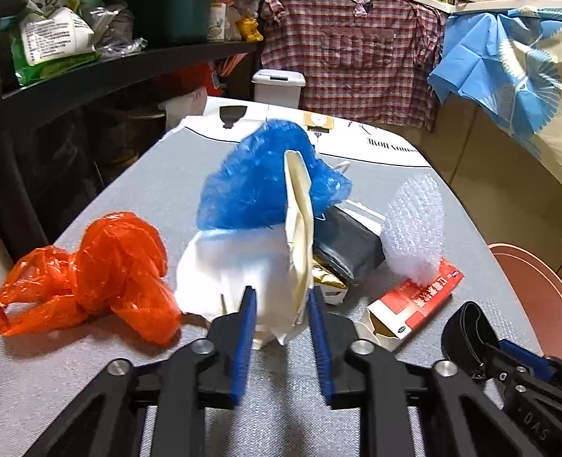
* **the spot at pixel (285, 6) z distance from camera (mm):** 883
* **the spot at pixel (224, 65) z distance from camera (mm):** 789
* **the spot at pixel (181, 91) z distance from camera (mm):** 594
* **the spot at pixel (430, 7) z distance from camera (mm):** 786
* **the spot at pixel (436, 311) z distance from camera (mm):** 204
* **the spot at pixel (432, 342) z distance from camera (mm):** 180
